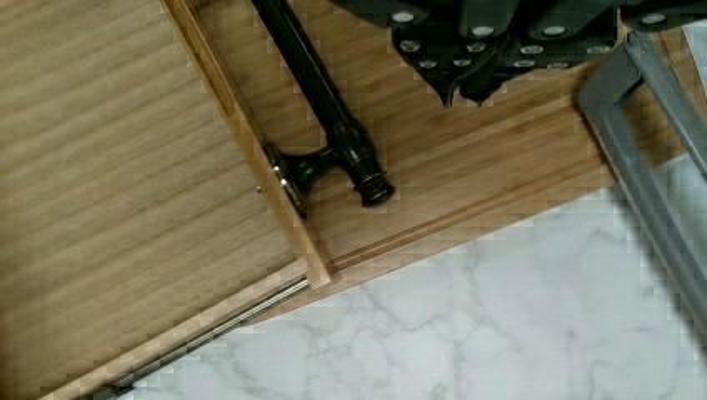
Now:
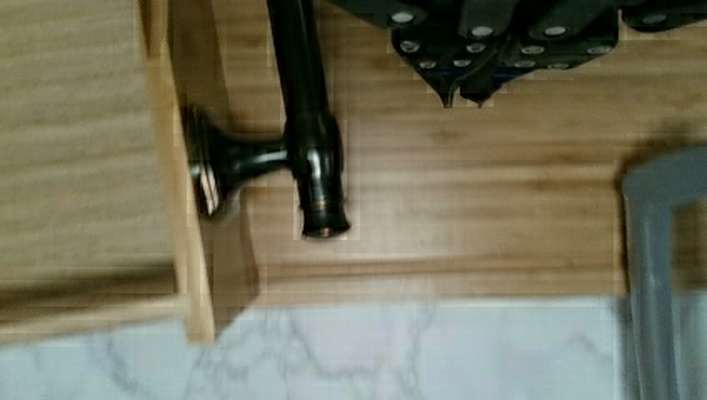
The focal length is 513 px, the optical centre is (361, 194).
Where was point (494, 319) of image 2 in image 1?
[525, 240]
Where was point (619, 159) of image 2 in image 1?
[571, 87]
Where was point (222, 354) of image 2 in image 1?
[326, 341]
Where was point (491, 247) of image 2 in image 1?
[501, 185]
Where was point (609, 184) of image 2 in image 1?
[570, 108]
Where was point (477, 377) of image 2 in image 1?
[530, 290]
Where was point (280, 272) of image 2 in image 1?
[351, 258]
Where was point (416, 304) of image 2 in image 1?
[462, 250]
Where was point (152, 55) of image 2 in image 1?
[227, 112]
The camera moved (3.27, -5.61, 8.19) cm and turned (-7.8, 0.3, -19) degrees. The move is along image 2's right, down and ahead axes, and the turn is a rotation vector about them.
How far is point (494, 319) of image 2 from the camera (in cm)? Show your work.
In image 1: (525, 240)
Lens distortion: small
Without the rotation = (525, 240) rotated by (7.8, -0.3, 19) degrees = (508, 221)
Shift in y = 221 − 319 = -98 px
Pixels from centre = 221 − 194 = 27 px
Depth = (focal length × move down − pixels from centre × move ahead) ÷ shift = (513 × (-5.61) − 27 × 8.19) ÷ (-98) = (-2877.93 − 221.13) ÷ (-98) = -3099.06 ÷ (-98) = 31.6 cm
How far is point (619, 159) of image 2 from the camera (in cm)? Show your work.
In image 1: (571, 87)
Lens distortion: small
Without the rotation = (571, 87) rotated by (7.8, -0.3, 19) degrees = (610, 90)
Shift in y = 90 − 159 = -69 px
Pixels from centre = 90 − 194 = -104 px
Depth = (focal length × move down − pixels from centre × move ahead) ÷ shift = (513 × (-5.61) − (-104) × 8.19) ÷ (-69) = (-2877.93 − (-851.76)) ÷ (-69) = -2026.17 ÷ (-69) = 29.4 cm
